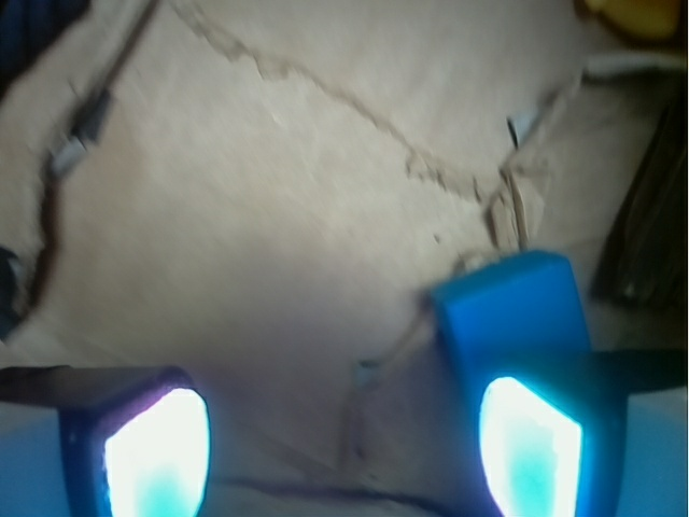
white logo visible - no
camera-nearest of point [494, 363] and point [371, 180] - point [494, 363]
point [389, 180] ↔ the blue block at [511, 306] distance - 43 millimetres
